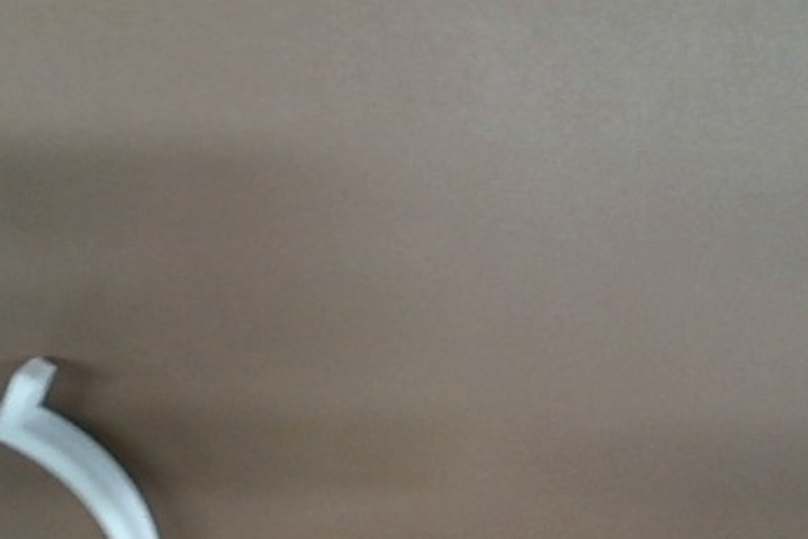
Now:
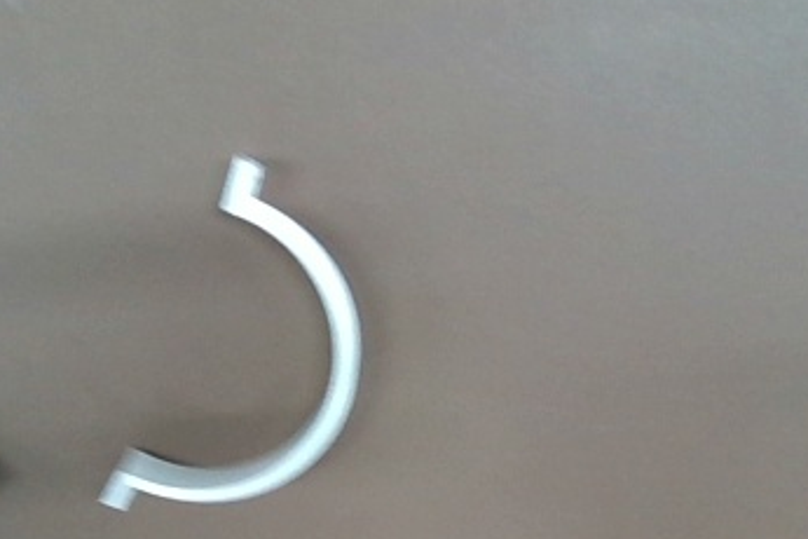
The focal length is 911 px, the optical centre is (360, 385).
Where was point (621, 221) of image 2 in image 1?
[511, 475]
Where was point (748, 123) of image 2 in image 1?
[674, 374]
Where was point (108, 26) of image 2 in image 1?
out of view
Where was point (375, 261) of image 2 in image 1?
[196, 496]
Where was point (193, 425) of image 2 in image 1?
out of view
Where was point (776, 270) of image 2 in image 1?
out of view
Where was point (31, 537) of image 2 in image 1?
out of view
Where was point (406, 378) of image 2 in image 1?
out of view
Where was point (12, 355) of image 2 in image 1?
out of view
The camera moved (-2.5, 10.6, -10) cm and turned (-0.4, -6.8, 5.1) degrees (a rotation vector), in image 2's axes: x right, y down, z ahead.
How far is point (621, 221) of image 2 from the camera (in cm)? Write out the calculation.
Same point in image 1: (511, 475)
Lens distortion: small
With the camera's turn undone = (511, 475) rotated by (0.4, 6.8, -5.1) degrees = (632, 452)
Shift in y = 452 - 221 = 231 px
Pixels from centre = 452 - 385 = 67 px
Depth = (focal length × move down - pixels from centre × move ahead) / shift = (911 × 10.6 - 67 × (-10)) / 231 = (9656.6 - (-670)) / 231 = 10326.6 / 231 = 44.7 cm
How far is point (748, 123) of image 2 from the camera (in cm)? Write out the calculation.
Same point in image 1: (674, 374)
Lens distortion: small
With the camera's turn undone = (674, 374) rotated by (0.4, 6.8, -5.1) degrees = (798, 333)
Shift in y = 333 - 123 = 210 px
Pixels from centre = 333 - 385 = -52 px
Depth = (focal length × move down - pixels from centre × move ahead) / shift = (911 × 10.6 - (-52) × (-10)) / 210 = (9656.6 - 520) / 210 = 9136.6 / 210 = 43.5 cm
